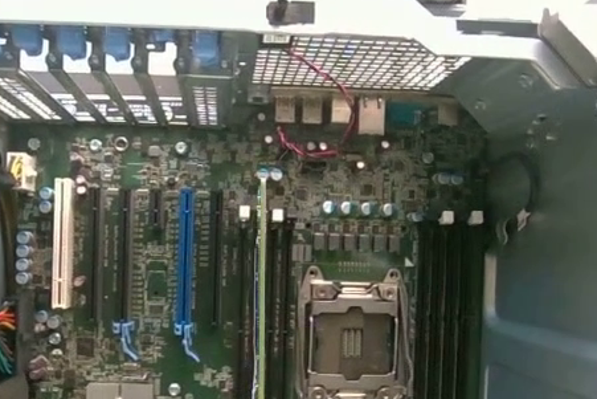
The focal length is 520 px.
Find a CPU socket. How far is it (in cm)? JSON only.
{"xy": [350, 342], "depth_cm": 35.7}
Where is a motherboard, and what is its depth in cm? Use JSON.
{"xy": [152, 276], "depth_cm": 35.6}
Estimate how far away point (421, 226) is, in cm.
35.7
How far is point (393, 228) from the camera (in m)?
0.359
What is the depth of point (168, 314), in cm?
35.6
